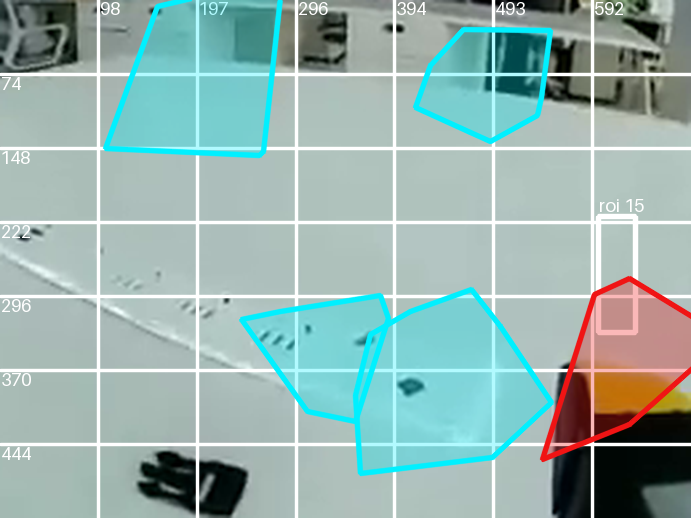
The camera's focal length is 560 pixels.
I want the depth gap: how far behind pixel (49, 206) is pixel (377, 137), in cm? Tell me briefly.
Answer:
About 17.3 centimetres.
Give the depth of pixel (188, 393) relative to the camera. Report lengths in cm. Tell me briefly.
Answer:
Approximately 20.6 centimetres.
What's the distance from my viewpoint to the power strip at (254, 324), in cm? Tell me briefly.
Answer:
25.0 centimetres.
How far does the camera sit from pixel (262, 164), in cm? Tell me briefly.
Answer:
Pixel (262, 164) sits about 42.9 centimetres away.
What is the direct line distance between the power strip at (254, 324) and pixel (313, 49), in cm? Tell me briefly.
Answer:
314.1 centimetres
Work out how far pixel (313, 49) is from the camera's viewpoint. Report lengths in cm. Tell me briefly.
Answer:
Maybe 313.0 centimetres.
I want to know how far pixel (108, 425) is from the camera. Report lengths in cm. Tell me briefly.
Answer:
It's 18.5 centimetres away.
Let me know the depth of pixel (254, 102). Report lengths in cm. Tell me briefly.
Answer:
60.6 centimetres, roughly.
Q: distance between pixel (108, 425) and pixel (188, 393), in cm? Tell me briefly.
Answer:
I'd say 3.3 centimetres.
